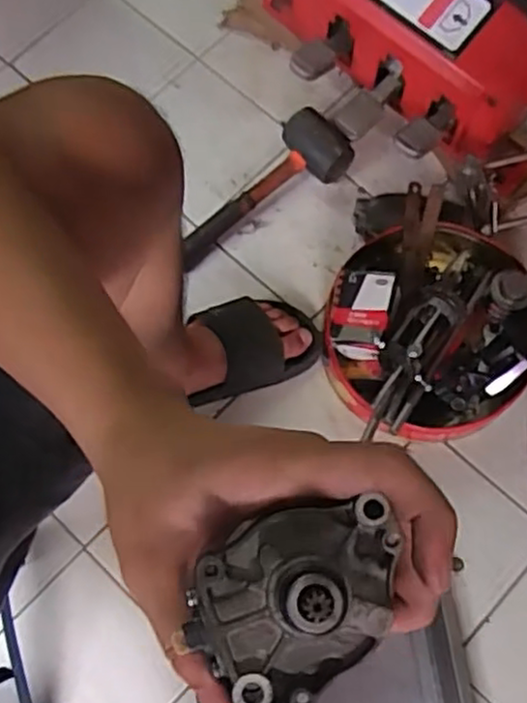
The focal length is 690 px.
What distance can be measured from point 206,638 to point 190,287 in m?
0.731

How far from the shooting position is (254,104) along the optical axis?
1.022 m

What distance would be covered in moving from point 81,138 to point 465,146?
2.308ft

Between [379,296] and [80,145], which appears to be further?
[379,296]

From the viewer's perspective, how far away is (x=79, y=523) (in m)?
0.797

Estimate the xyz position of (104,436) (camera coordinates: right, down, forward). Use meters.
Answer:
(-0.064, 0.035, 0.277)

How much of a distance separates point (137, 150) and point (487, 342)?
59.0 centimetres

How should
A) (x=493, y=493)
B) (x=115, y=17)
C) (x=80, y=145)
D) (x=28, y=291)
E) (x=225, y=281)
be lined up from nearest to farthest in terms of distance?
(x=28, y=291), (x=80, y=145), (x=493, y=493), (x=225, y=281), (x=115, y=17)

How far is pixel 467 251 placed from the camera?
0.920 metres

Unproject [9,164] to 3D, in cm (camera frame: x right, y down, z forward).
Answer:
(-12.7, -9.2, 35.2)

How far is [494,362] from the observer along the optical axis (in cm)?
80.8

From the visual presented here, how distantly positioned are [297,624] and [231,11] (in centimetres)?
103.0

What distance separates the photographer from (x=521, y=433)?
0.858m

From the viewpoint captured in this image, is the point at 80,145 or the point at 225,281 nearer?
the point at 80,145

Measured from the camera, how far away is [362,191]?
97.0cm

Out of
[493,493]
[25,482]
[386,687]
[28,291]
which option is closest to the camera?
[28,291]

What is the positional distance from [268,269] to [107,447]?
0.680 metres

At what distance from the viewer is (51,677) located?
0.750 meters

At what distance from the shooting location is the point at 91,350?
0.304 meters

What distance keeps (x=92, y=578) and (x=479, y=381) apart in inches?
20.31

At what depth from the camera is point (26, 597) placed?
2.550 feet

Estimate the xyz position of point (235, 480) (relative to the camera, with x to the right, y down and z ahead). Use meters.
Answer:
(-0.010, 0.045, 0.236)
